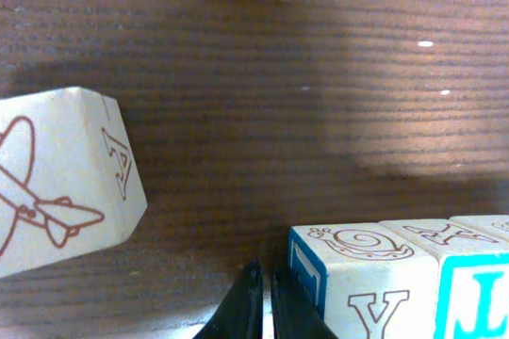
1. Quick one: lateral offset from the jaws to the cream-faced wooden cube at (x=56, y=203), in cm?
left 3.7
